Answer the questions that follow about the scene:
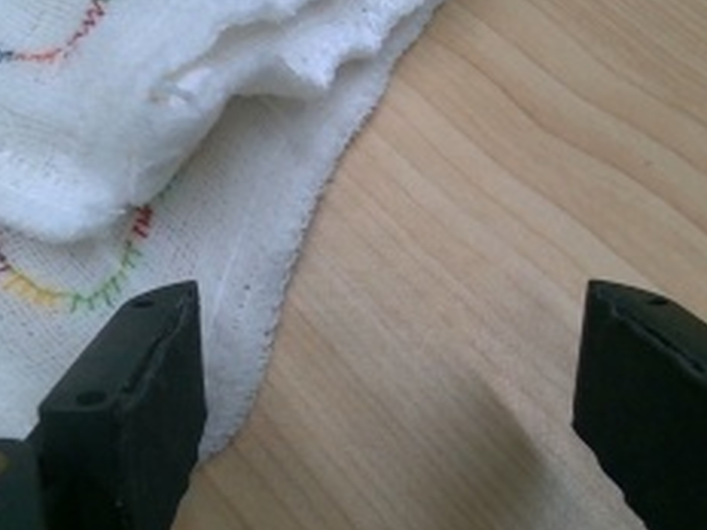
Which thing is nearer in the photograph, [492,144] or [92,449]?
[92,449]

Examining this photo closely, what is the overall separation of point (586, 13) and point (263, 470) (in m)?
0.134

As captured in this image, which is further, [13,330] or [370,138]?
[370,138]

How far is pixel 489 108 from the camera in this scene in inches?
5.80

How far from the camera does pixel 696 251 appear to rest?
0.139 metres

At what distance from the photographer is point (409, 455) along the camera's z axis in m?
0.110

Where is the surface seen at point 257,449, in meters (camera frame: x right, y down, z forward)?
(-0.016, 0.030, 0.106)

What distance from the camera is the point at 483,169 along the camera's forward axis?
139 mm

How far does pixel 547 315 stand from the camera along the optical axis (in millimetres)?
126

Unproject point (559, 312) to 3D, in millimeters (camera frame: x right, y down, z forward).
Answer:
(39, 9, 127)

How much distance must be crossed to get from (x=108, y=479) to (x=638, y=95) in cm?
14.3

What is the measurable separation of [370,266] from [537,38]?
0.076 meters

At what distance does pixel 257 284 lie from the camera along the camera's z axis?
0.384 feet

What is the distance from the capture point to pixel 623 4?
6.70 inches

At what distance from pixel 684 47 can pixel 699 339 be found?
0.117 m

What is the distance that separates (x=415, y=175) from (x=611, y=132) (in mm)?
48

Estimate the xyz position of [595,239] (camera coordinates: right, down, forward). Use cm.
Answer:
(4.9, -0.5, 13.6)

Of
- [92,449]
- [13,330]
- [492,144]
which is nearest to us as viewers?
[92,449]

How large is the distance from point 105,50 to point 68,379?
7.1 centimetres

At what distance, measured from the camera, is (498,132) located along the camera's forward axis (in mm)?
144

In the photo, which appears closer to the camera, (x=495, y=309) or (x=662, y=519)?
(x=662, y=519)

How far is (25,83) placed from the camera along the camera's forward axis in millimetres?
109

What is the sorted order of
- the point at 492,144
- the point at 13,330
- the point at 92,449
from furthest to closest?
1. the point at 492,144
2. the point at 13,330
3. the point at 92,449
